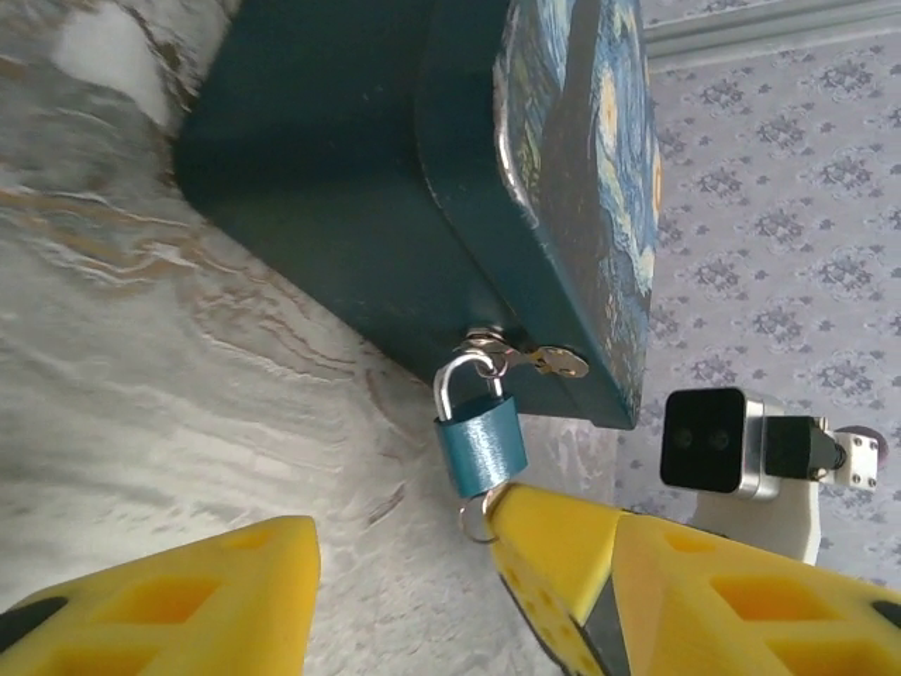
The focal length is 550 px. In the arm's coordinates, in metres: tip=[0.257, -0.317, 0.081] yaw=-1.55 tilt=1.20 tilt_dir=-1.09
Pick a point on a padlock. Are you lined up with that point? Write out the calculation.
Padlock: pixel (482, 442)
Going straight down, the gripper lands at: (185, 497)
Gap right in the picture ~ 0.062 m
Gap up in the picture ~ 0.004 m
Picture right, in the arm's axes = (cos(yaw), sin(yaw)) = (cos(-1.55), sin(-1.55)) = (0.021, -1.000)
Picture up, in the arm's axes = (-sin(yaw), cos(yaw)) = (1.000, 0.021)
Move = gap right * picture right + gap up * picture up = 0.062 * (0.021, -1.000) + 0.004 * (1.000, 0.021) = (0.005, -0.062) m
Goal = tip + move = (0.257, -0.317) + (0.005, -0.062) = (0.262, -0.379) m
Distance to move = sqrt(0.005**2 + (-0.062)**2) = 0.062 m
Lined up (within 0.02 m)? 0.062 >= 0.02, so no
